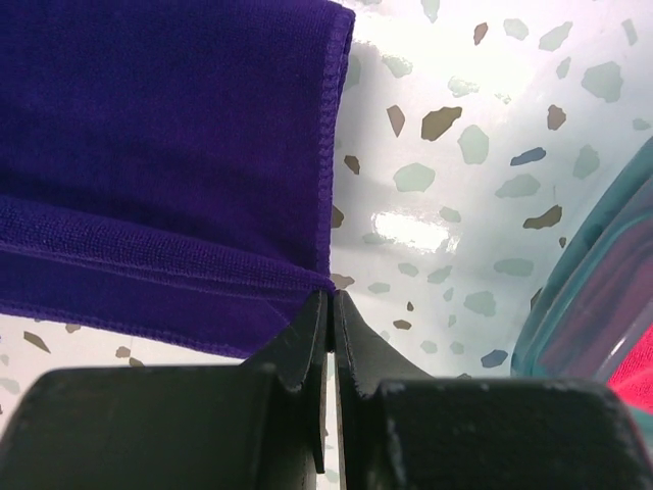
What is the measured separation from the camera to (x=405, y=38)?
0.556ft

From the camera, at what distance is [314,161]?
0.169 metres

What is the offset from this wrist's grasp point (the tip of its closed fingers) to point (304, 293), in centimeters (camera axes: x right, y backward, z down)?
(-1.0, -0.5, -0.2)

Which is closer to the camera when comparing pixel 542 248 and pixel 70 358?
pixel 542 248

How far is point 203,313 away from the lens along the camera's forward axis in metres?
0.212

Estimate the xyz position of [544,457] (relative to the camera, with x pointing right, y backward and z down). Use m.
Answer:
(0.016, -0.030, 0.015)

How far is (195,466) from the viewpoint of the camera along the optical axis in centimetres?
2.9

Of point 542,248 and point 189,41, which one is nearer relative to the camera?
point 189,41

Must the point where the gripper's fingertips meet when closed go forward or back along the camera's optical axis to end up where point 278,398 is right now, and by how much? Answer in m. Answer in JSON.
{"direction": "back", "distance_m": 0.110}

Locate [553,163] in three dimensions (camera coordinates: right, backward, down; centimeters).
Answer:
(10.4, -18.9, -4.2)

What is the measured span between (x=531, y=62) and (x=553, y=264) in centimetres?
10.1

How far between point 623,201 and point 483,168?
0.066 m

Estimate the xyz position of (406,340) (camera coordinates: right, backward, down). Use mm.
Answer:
(42, -232, 52)

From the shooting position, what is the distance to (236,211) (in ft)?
0.583

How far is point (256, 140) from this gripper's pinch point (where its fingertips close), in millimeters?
74

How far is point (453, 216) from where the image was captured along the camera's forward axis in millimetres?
201

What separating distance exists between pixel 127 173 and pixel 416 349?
17.7cm

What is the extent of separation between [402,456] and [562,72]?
0.640ft

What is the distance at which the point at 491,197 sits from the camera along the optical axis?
19.7 centimetres

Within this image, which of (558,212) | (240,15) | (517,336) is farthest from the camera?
(517,336)

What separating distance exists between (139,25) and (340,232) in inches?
4.88

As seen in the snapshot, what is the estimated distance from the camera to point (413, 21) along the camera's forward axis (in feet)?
0.548

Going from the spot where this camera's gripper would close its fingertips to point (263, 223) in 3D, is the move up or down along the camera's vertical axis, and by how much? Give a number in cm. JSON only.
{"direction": "up", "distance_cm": 3.0}

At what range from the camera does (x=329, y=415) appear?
25.7 cm

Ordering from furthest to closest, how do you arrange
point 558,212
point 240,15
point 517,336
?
point 517,336 > point 558,212 > point 240,15

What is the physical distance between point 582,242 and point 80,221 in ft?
0.741

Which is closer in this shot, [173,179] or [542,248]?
[173,179]
